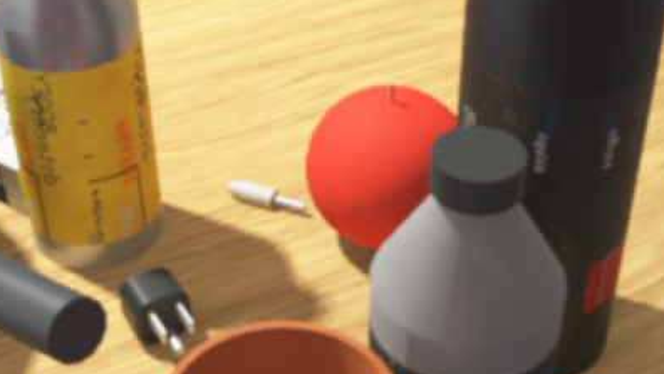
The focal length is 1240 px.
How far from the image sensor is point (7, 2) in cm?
52.4

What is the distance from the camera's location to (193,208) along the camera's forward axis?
636 mm

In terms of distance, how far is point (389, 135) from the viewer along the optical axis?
56.4cm

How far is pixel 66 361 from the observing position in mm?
371

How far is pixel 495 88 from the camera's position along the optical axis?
1.497 ft

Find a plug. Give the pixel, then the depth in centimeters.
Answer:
[262,195], 63.2 centimeters

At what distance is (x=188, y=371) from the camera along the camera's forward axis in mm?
417

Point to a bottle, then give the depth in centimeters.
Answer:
[74,77], 53.4 centimeters

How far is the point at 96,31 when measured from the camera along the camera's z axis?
52.6cm
